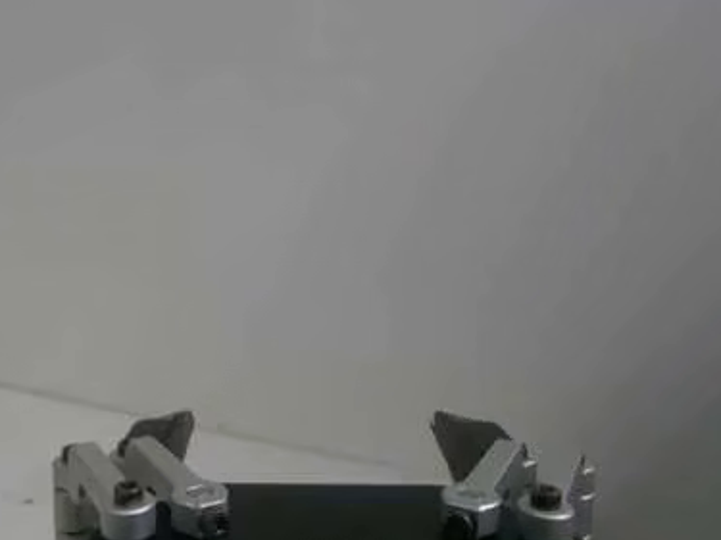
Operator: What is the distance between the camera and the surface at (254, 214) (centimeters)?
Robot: 49.2 cm
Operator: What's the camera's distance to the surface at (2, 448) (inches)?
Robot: 16.6 in
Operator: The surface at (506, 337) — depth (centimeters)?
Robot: 50.7 cm
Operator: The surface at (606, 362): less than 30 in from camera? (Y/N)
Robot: Y
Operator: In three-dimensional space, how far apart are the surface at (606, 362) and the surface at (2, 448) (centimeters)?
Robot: 45.7 cm
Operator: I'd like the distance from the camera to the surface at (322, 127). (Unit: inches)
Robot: 18.9 in
